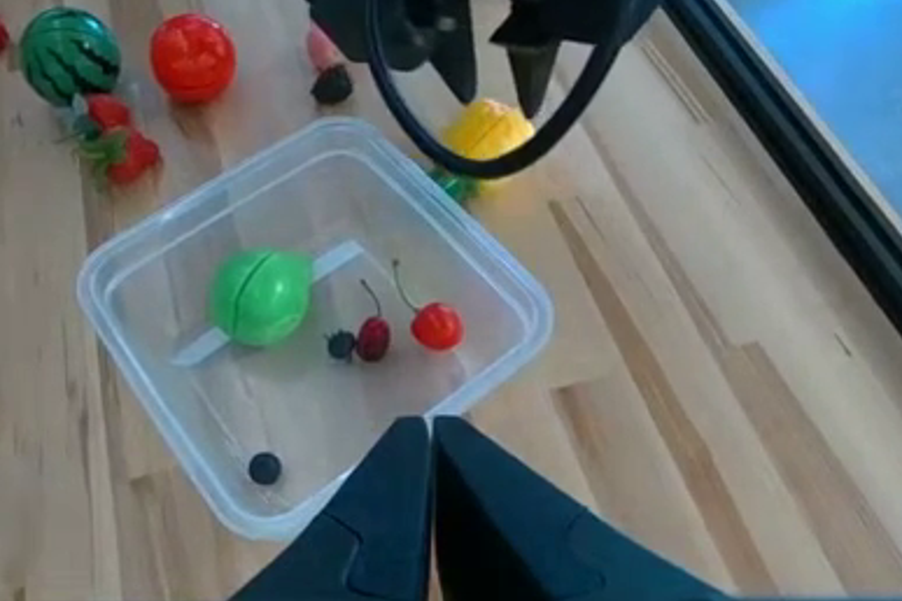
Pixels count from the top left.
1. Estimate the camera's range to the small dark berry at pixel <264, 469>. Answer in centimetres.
36.4 centimetres.
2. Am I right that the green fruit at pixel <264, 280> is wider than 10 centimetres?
No.
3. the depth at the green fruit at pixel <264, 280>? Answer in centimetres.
37.5 centimetres.
